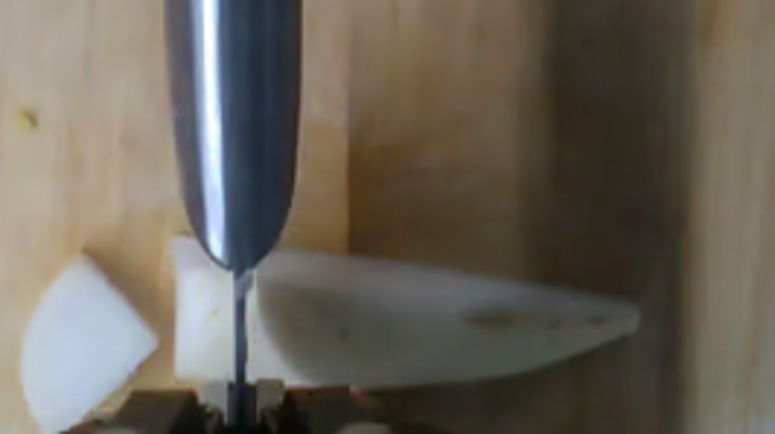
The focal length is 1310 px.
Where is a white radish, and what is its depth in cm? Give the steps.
Location: (91, 339)
Endpoints: (24, 386), (123, 301)
Size in the image = √((123 − 24)² + (386 − 301)²) = 130 px
Actual size ≈ 3.2 cm
Distance = focal length × actual size ÷ size in the image = 1310 × 3.2 ÷ 130 = 32.2 cm
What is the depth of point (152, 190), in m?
0.306
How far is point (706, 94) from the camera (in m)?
0.298
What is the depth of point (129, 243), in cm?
30.7
